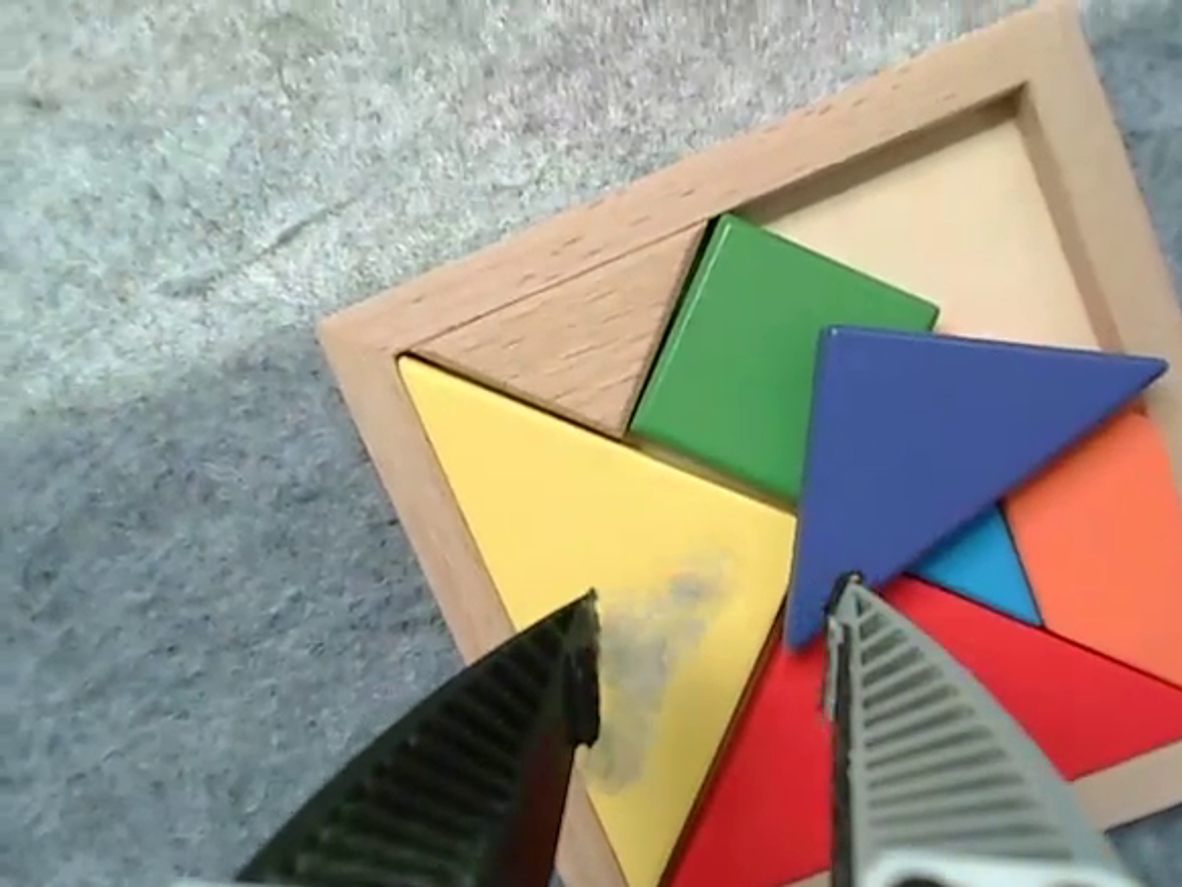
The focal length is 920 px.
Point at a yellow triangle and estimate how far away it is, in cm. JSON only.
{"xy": [572, 509], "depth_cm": 14.1}
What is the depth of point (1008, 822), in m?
0.083
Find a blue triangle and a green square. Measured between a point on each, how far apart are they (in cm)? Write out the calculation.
Blue triangle: at (928, 426), depth ≈ 13.0 cm
Green square: at (729, 387), depth ≈ 13.8 cm
Difference across the image ≈ 2.8 cm
Depth difference = 13.8 − 13.0 = 0.8 cm
Distance = √(difference across the image² + depth difference²) = √(2.8² + 0.8²) = 2.9 cm
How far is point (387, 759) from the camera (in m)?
0.096
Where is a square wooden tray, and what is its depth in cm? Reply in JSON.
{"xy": [979, 157], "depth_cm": 14.0}
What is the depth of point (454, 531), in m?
0.143
